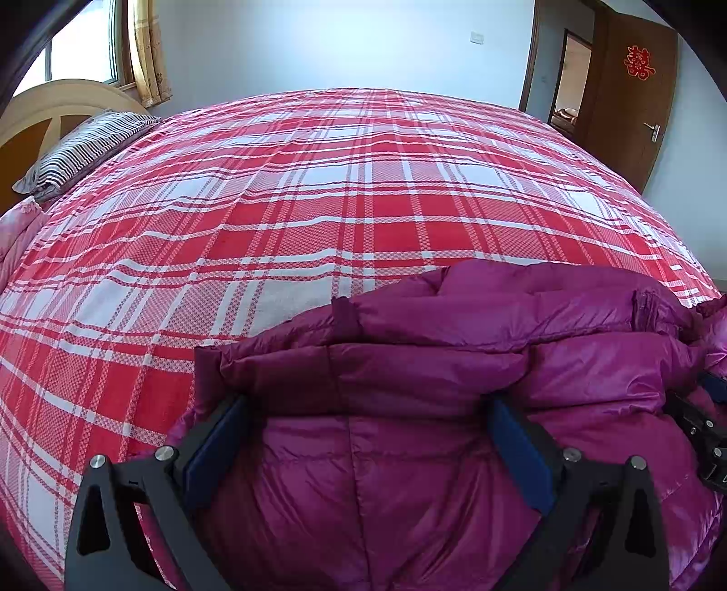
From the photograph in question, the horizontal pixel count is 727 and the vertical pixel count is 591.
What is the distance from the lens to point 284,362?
0.092 meters

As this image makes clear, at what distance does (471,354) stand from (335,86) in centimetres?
201.4

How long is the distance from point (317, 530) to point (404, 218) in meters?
0.196

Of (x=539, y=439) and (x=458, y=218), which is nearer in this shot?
(x=539, y=439)

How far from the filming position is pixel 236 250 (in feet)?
0.586

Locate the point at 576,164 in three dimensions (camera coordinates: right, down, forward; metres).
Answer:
(0.430, -0.303, 0.389)

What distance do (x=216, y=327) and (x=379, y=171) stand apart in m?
0.207

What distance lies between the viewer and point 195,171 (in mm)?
269

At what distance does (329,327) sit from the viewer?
9.5 cm

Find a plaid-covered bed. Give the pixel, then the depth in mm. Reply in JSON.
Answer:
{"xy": [318, 191], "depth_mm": 226}

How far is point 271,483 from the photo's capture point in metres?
0.082

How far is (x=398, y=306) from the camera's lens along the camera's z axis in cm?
9.6

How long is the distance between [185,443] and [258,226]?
0.561ft

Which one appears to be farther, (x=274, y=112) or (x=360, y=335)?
(x=274, y=112)

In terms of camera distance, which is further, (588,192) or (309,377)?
(588,192)

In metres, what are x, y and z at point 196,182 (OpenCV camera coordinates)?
(-0.191, -0.146, 0.247)

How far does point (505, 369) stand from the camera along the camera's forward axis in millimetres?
88

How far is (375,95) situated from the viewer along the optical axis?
662 millimetres
